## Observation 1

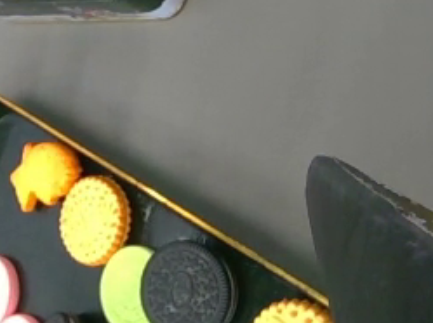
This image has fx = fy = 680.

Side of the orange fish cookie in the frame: left.
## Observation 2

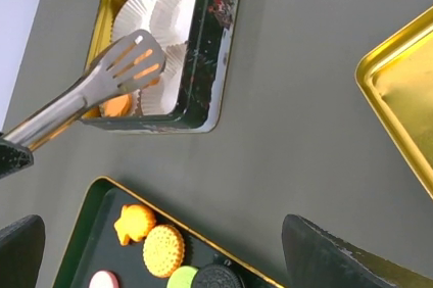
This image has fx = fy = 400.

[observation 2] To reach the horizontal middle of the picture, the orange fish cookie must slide right.
